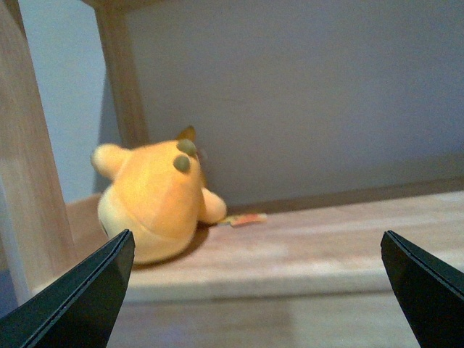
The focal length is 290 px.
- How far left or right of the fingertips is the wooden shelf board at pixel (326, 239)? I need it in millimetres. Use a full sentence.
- For the fingers to line up with the wooden shelf board at pixel (326, 239), the hand should shift 87 millimetres to the right.
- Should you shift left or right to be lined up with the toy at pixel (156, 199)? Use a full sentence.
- Relative to the gripper, the toy at pixel (156, 199) is on the left.
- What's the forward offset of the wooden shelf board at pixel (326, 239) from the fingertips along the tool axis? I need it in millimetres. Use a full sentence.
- The forward distance from the fingertips along the gripper's pointing direction to the wooden shelf board at pixel (326, 239) is 144 millimetres.
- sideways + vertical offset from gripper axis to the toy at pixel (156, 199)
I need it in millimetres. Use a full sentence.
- In the gripper's frame, pointing the fingers straight at the toy at pixel (156, 199) calls for a shift of 81 millimetres to the left and 88 millimetres down.
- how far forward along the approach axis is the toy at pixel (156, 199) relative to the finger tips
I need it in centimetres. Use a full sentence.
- The remaining forward travel before the fingers are even with the toy at pixel (156, 199) is 15.2 centimetres.
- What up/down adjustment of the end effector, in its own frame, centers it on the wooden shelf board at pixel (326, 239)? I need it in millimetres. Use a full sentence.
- The gripper's vertical error to the wooden shelf board at pixel (326, 239), expressed in its own frame, is 131 millimetres down.
